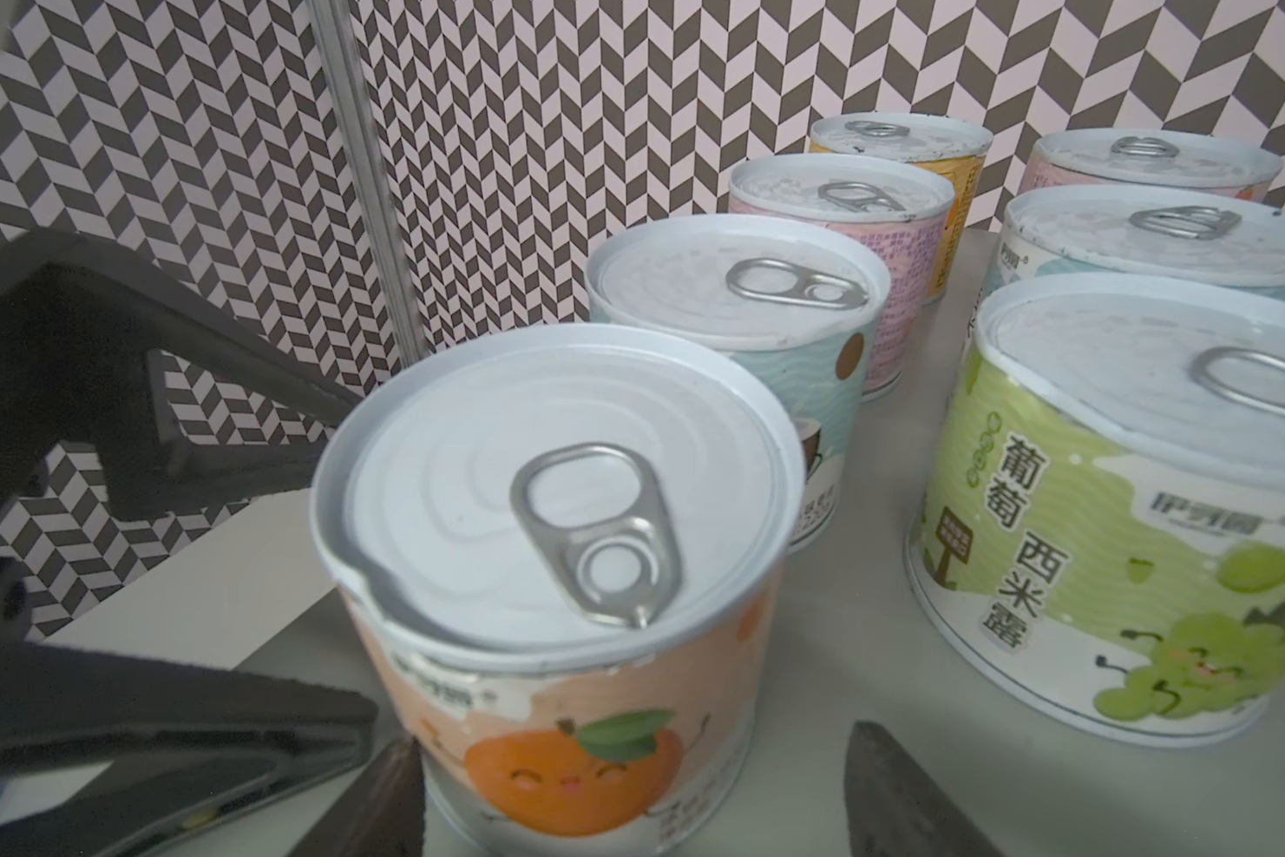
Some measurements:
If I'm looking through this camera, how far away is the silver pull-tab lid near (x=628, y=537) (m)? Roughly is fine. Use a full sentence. The z-distance from the camera to the silver pull-tab lid near (x=628, y=537) is 0.08 meters.
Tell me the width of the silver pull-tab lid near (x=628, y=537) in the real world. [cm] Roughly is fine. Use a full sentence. A gripper closing on the silver pull-tab lid near (x=628, y=537) needs an opening of about 2 centimeters.
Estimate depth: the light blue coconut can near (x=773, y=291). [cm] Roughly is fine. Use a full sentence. Along the camera's viewing axis, the light blue coconut can near (x=773, y=291) is 14 centimeters out.
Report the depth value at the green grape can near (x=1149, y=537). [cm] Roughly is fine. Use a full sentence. The estimated depth of the green grape can near (x=1149, y=537) from the camera is 10 centimeters.
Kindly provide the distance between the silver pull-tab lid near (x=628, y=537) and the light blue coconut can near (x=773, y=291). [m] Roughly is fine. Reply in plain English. Straight-line distance, the silver pull-tab lid near (x=628, y=537) to the light blue coconut can near (x=773, y=291): 0.09 meters.
